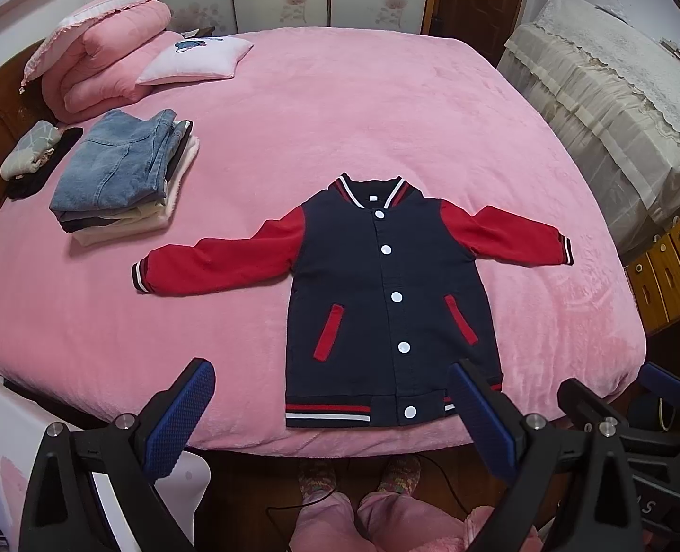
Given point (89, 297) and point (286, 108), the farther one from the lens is point (286, 108).
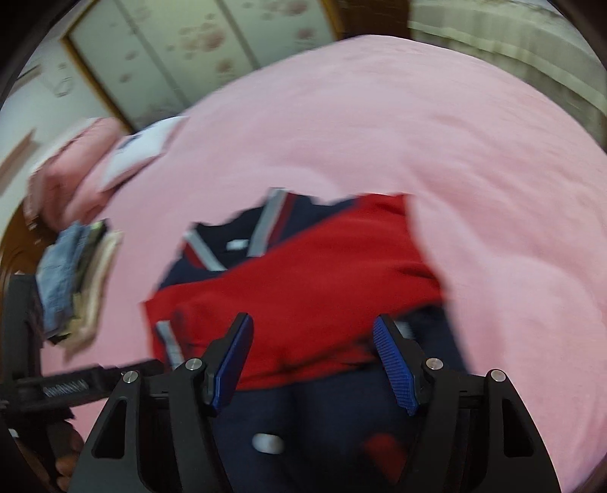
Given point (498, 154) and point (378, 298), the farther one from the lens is point (498, 154).
